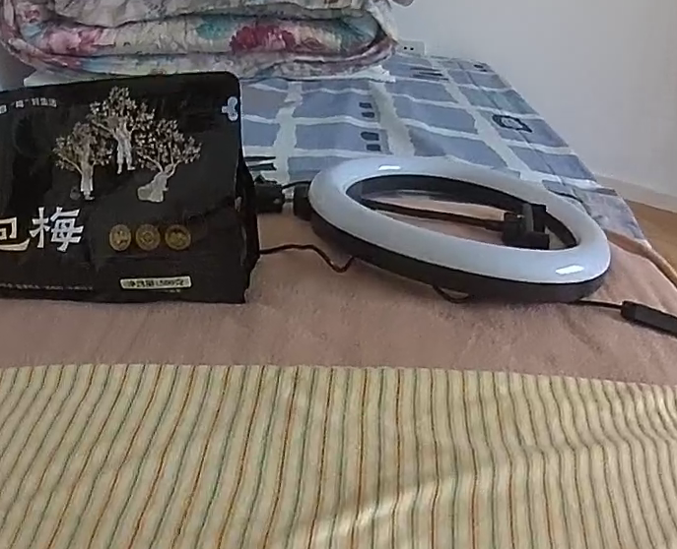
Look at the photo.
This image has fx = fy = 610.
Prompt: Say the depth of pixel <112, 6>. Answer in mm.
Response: 1005 millimeters

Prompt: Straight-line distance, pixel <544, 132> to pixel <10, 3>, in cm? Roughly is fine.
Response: 94 centimeters

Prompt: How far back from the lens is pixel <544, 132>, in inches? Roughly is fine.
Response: 37 inches

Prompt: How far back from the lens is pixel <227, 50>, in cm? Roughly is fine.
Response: 106 centimeters

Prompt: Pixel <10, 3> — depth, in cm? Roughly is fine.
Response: 95 centimeters

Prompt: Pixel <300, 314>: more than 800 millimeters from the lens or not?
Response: Nope

